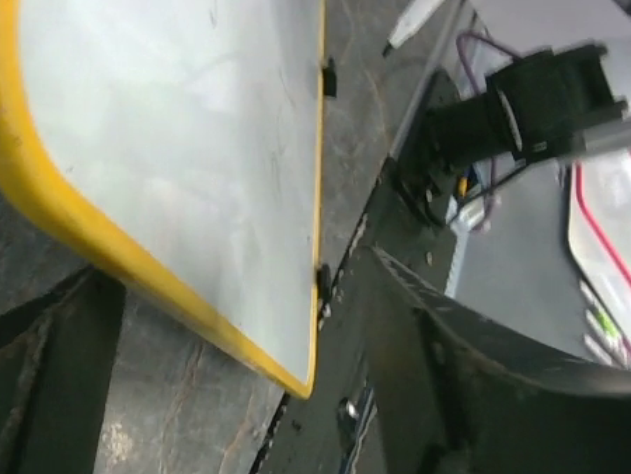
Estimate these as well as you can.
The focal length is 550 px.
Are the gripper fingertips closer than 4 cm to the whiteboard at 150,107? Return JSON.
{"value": false}
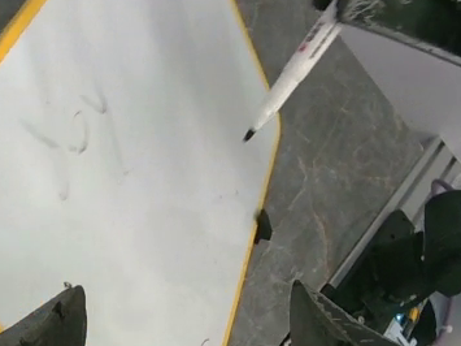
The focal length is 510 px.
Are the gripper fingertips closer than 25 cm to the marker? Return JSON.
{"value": true}
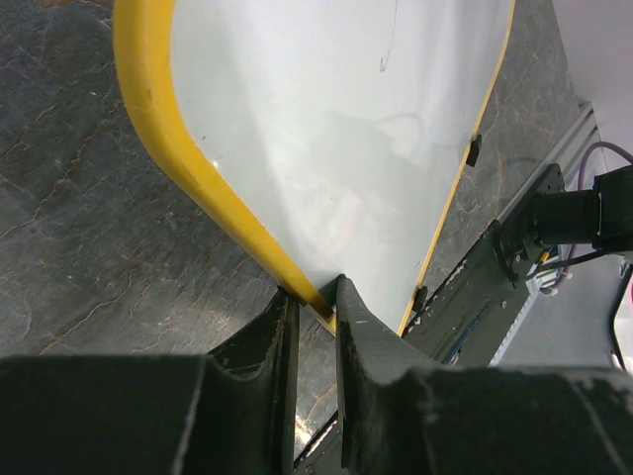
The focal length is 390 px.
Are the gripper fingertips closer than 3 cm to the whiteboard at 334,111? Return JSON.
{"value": false}
